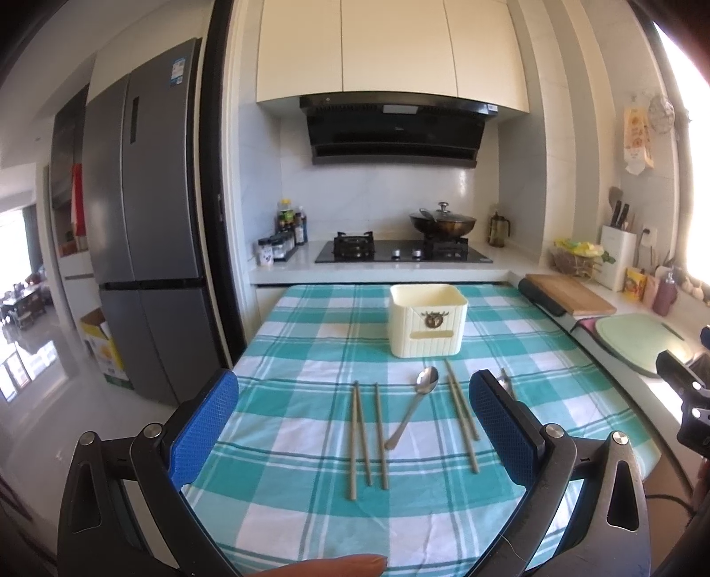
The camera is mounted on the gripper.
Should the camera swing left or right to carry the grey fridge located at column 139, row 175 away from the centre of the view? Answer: right
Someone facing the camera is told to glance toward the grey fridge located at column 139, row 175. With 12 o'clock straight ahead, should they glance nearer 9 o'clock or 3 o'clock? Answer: 3 o'clock
